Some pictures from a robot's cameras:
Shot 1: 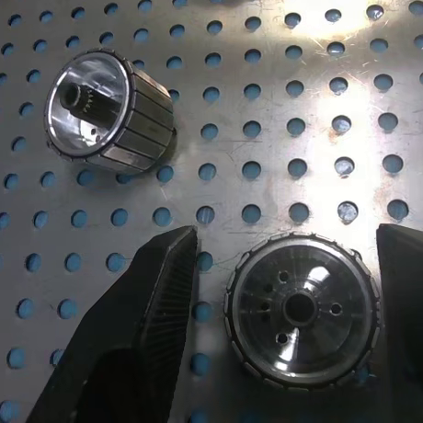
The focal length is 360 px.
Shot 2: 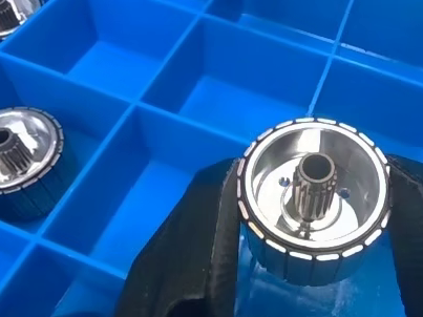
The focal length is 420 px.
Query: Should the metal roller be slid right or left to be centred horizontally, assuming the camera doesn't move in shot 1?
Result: Right
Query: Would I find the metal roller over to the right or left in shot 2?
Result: Right
